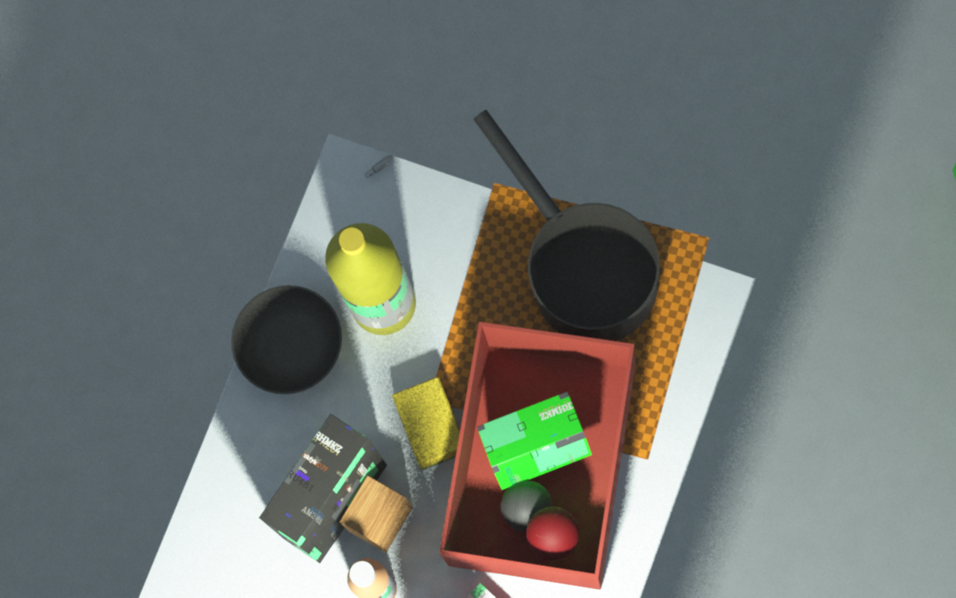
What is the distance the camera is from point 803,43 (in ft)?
12.742

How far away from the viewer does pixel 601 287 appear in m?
2.910

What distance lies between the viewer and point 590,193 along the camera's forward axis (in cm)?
384.7

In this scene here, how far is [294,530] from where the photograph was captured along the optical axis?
2680mm

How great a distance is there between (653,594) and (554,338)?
0.995 meters

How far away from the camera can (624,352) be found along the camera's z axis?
9.190 ft

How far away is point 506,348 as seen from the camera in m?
2.897

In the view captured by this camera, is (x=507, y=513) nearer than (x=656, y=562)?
Yes

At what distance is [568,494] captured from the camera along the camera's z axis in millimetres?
2846

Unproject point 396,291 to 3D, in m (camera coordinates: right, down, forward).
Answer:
(-0.103, -0.010, 2.778)

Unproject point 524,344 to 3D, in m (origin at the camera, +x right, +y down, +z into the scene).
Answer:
(0.061, 0.060, 2.857)

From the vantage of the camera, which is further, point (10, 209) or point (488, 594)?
point (10, 209)

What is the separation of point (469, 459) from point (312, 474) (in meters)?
0.254

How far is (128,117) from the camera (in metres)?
3.955

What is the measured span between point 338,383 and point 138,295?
104.9cm

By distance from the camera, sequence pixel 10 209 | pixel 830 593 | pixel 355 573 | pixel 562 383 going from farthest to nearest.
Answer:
1. pixel 10 209
2. pixel 830 593
3. pixel 562 383
4. pixel 355 573

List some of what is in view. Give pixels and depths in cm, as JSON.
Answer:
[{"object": "plug", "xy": [379, 166], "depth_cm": 297.3}, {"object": "bottle", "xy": [370, 278], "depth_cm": 268.7}]

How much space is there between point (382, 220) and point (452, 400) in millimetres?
269
